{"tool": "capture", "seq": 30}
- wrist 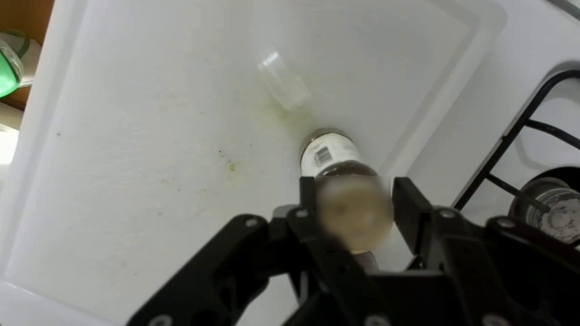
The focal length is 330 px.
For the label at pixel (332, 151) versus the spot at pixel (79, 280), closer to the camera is the label at pixel (332, 151).
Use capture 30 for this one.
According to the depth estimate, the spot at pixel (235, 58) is 24.1 cm from the camera.
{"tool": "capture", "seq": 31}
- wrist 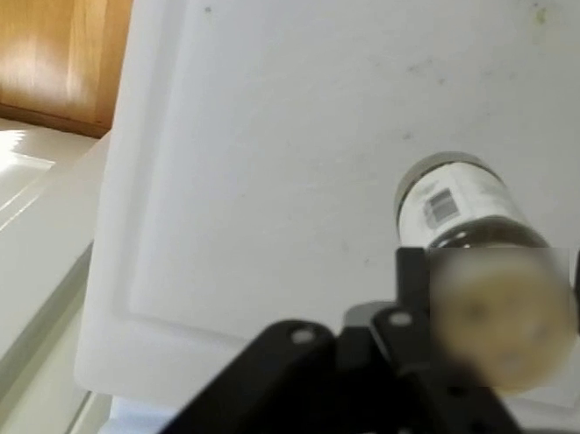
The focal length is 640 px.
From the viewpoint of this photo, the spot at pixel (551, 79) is 26.9 cm away.
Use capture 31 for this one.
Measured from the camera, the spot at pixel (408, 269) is 14.9 cm away.
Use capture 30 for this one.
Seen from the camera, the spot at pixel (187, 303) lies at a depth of 8.3 cm.
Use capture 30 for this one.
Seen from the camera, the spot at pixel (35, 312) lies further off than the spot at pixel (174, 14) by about 8.1 cm.
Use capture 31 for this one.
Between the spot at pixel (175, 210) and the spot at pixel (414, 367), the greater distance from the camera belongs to the spot at pixel (175, 210).
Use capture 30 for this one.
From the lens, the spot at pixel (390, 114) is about 25.5 cm away.
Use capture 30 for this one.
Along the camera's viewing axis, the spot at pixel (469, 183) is 31.7 cm out.
